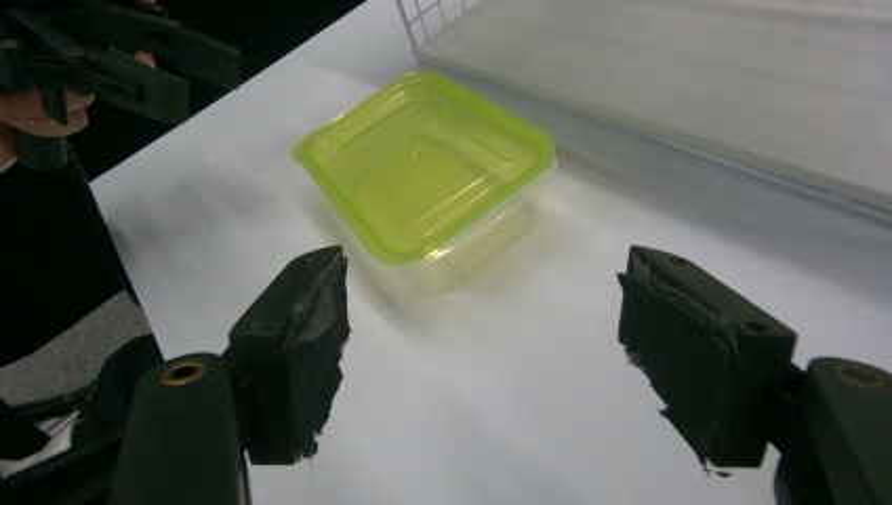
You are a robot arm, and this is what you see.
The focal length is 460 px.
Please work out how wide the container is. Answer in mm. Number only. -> 115
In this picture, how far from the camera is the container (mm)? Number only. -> 330
